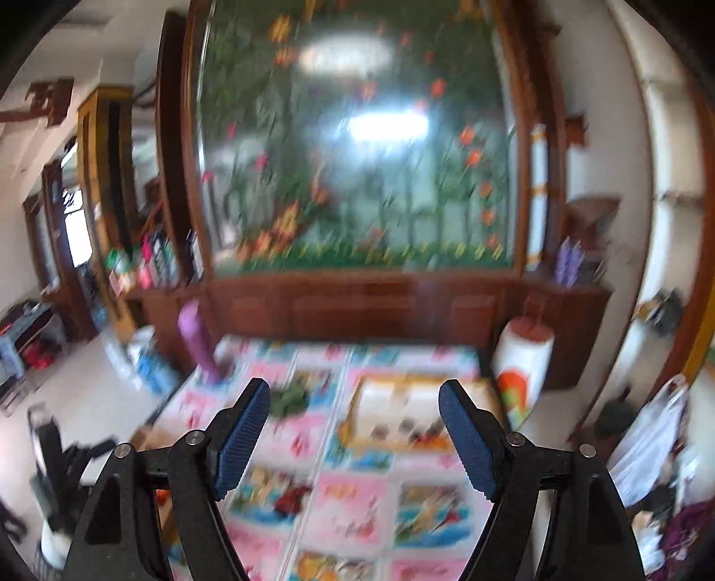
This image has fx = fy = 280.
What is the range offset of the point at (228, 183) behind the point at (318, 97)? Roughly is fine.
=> Approximately 0.3 m
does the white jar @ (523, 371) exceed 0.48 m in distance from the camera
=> Yes
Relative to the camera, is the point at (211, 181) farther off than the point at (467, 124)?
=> Yes
